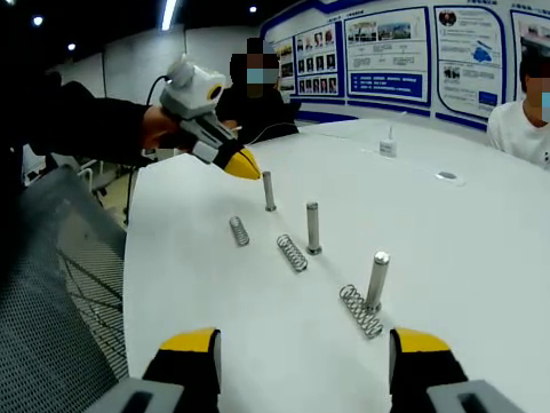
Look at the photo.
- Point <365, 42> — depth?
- 2143 millimeters
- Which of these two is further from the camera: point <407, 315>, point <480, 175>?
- Point <480, 175>
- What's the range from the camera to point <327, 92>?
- 3042 millimeters
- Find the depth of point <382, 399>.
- 107 millimeters
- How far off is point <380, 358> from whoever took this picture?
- 137 millimeters
